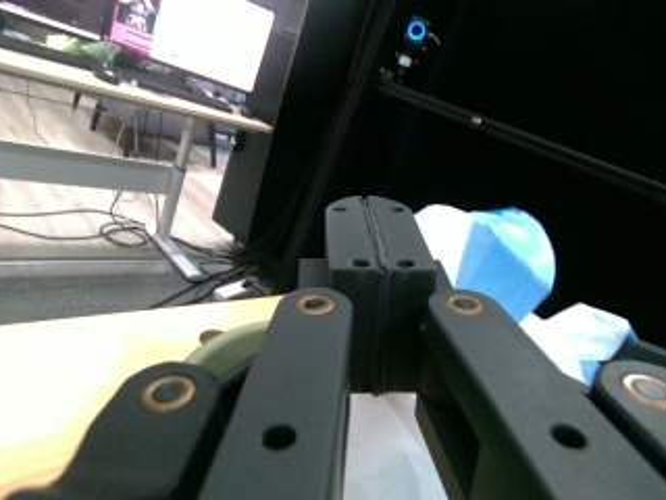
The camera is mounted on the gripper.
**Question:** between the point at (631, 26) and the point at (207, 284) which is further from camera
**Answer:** The point at (207, 284) is the more distant one.

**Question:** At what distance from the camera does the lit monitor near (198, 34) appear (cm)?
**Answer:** The depth is 178.2 cm.

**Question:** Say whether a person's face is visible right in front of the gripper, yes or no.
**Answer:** No, there isn't one.

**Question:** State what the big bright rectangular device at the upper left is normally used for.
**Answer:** Displaying images from a computer

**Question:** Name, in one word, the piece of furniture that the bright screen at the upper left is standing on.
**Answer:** Desk

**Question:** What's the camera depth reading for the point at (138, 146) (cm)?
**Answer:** It's 308.3 cm away.

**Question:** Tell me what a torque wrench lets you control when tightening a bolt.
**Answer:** How much twisting force is applied

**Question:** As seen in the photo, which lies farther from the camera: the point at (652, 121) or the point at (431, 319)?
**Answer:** It would be the point at (652, 121).

